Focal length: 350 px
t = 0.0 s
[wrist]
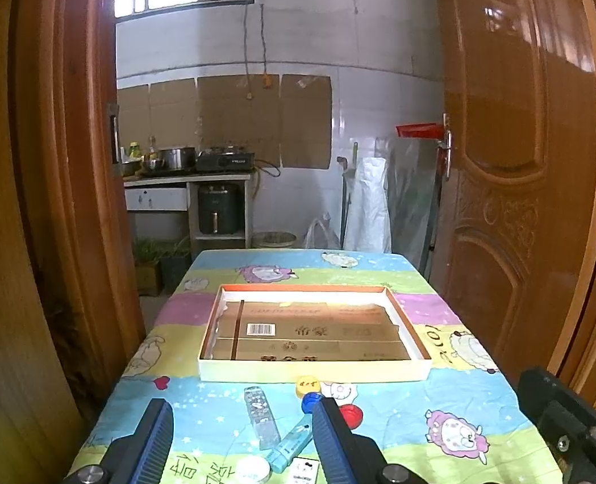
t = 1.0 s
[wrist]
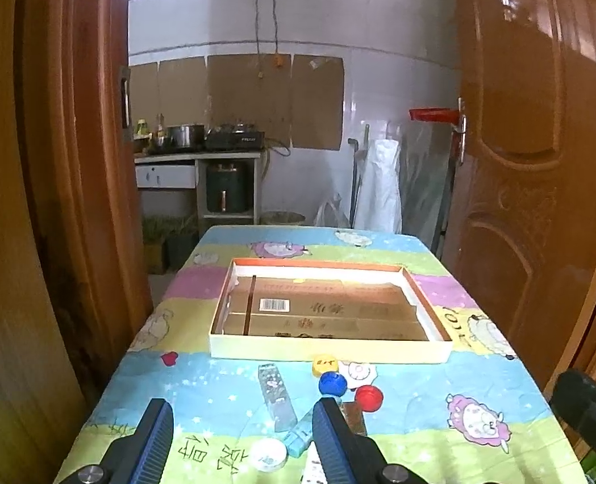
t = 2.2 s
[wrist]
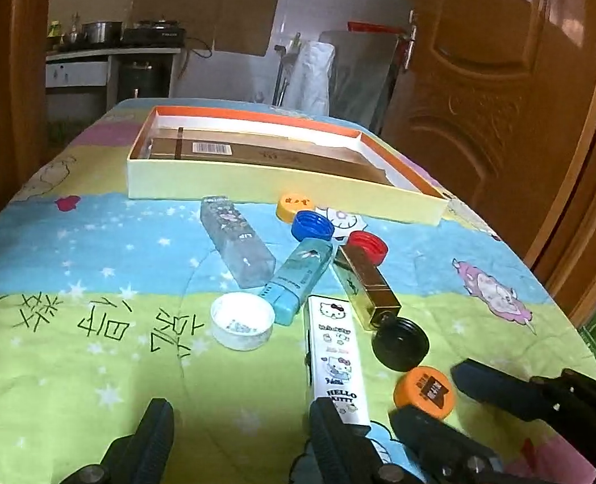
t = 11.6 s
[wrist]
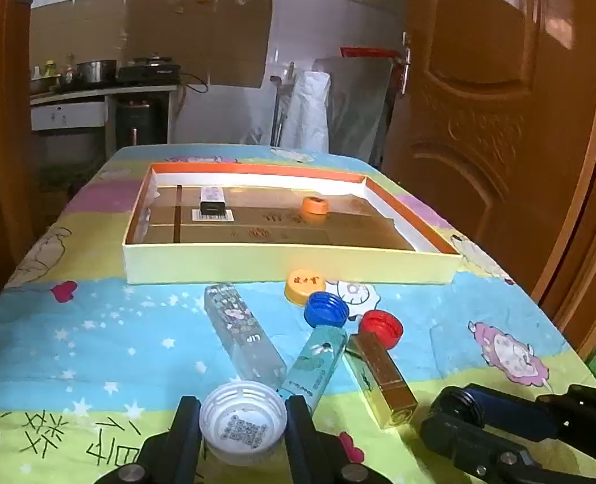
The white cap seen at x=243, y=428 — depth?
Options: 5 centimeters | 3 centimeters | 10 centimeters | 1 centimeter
10 centimeters
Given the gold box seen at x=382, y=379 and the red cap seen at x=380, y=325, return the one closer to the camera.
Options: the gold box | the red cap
the gold box
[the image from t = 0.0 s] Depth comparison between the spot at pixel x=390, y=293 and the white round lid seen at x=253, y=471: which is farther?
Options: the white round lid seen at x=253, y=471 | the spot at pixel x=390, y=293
the spot at pixel x=390, y=293
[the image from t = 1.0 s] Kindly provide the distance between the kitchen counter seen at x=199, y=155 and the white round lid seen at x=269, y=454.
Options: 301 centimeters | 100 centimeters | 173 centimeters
173 centimeters
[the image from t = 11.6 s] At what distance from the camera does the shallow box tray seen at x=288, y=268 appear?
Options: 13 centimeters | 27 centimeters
27 centimeters
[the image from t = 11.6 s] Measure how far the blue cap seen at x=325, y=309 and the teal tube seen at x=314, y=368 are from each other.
6 centimeters
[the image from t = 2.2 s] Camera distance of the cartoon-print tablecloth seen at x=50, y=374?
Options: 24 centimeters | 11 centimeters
11 centimeters
